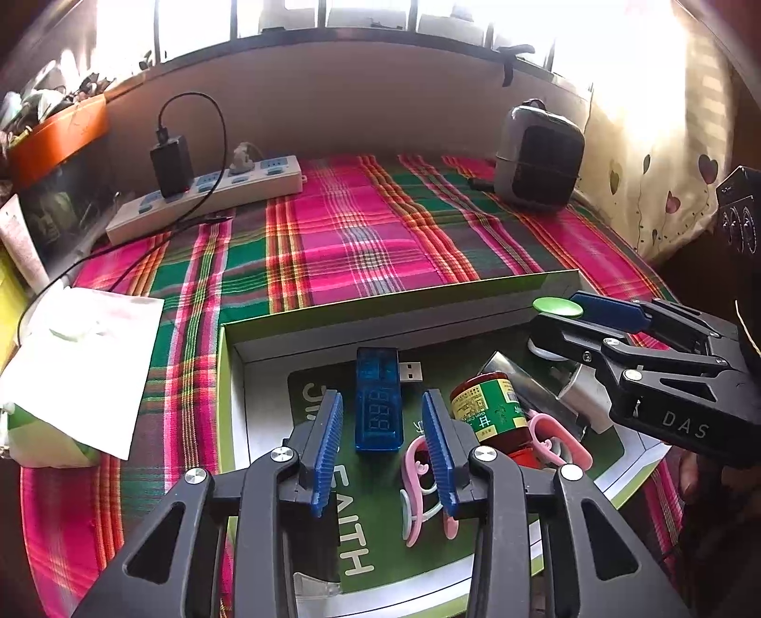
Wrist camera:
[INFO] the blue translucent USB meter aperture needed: 2 cm
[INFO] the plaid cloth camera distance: 26 cm
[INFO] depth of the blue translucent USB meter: 13 cm
